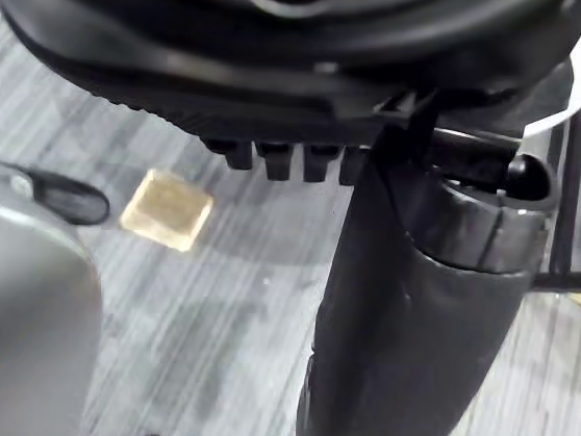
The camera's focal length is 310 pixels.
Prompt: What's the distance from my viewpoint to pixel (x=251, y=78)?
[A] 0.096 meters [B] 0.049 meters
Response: [B] 0.049 meters

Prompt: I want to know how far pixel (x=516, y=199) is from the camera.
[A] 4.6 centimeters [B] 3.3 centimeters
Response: [A] 4.6 centimeters

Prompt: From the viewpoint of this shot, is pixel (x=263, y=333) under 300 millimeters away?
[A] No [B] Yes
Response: [A] No

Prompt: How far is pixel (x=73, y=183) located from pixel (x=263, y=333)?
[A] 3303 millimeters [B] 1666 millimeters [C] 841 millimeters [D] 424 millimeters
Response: [D] 424 millimeters

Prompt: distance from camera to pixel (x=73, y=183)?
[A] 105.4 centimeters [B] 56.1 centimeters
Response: [B] 56.1 centimeters

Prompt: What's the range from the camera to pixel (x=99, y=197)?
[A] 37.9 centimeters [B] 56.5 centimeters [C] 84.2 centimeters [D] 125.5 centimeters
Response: [B] 56.5 centimeters

